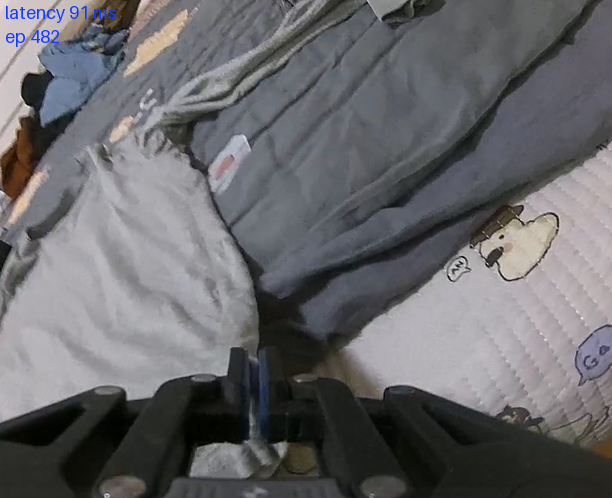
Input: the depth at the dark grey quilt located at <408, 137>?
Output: 269 millimeters.
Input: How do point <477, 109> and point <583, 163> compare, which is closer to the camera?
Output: Point <583, 163>.
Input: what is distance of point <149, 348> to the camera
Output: 315 millimeters.
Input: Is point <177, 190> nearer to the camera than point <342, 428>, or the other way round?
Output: Point <342, 428>.
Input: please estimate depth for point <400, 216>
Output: 249 millimeters.
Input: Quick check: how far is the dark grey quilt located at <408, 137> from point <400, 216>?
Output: 55 millimeters.
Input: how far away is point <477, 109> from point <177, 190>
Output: 282 millimeters.
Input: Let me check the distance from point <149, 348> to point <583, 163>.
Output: 317 millimeters.
